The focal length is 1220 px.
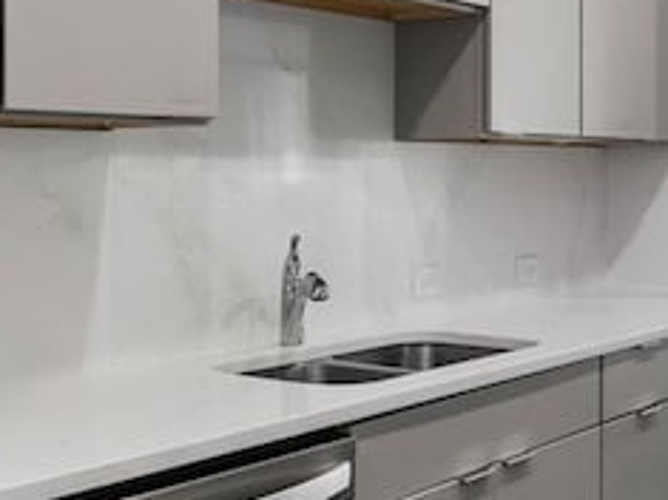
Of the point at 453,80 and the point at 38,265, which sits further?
the point at 453,80

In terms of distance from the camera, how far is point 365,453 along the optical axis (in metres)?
2.12

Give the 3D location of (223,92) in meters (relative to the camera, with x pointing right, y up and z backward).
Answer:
(-0.24, 0.35, -2.72)

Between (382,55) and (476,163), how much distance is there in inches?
20.9

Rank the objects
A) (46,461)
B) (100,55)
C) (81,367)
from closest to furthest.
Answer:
(46,461), (100,55), (81,367)

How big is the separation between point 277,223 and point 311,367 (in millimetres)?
373

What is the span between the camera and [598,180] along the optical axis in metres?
4.04

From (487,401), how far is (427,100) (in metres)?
0.98

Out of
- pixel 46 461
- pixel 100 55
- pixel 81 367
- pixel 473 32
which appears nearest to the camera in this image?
pixel 46 461

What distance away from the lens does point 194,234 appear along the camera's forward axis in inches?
105

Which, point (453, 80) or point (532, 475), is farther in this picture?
point (453, 80)

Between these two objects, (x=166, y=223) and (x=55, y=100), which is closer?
(x=55, y=100)

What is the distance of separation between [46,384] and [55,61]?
0.67 meters

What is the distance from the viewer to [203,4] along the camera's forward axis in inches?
85.7

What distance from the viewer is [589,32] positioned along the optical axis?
3338mm

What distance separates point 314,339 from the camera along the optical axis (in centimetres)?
294

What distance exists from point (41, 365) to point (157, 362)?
0.29m

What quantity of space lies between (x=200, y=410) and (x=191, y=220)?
2.27ft

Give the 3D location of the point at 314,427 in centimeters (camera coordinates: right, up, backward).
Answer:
(-3, -29, -201)

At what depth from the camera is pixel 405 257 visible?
3262 mm

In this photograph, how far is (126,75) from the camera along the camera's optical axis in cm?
207

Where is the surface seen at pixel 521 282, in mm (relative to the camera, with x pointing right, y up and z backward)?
(577, -100, -3695)

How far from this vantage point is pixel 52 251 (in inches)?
93.6
